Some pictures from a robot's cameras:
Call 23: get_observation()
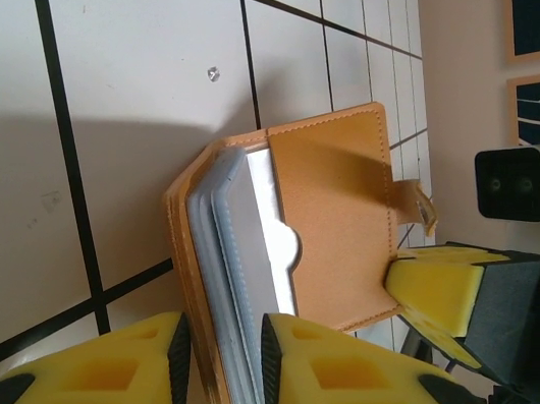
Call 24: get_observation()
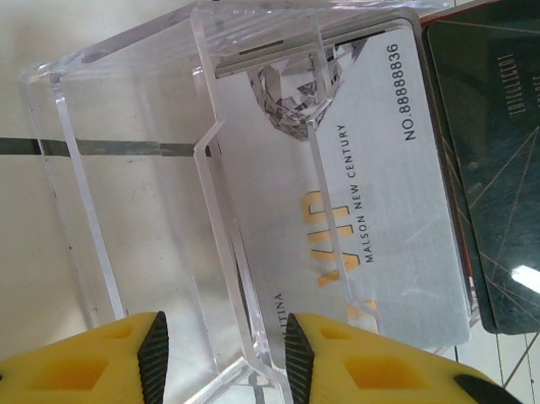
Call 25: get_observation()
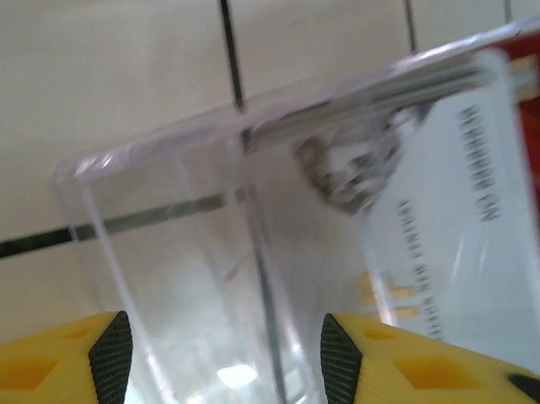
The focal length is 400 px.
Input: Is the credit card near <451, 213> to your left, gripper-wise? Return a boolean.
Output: false
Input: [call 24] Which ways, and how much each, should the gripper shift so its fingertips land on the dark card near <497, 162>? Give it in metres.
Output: 0.073 metres to the right, 0.030 metres up and 0.031 metres forward to reach the dark card near <497, 162>.
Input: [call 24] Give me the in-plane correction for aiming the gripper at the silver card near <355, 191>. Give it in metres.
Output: Translate 0.034 metres to the right and 0.023 metres up.
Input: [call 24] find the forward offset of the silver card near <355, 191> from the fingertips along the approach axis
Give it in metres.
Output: About 0.026 metres, forward only.
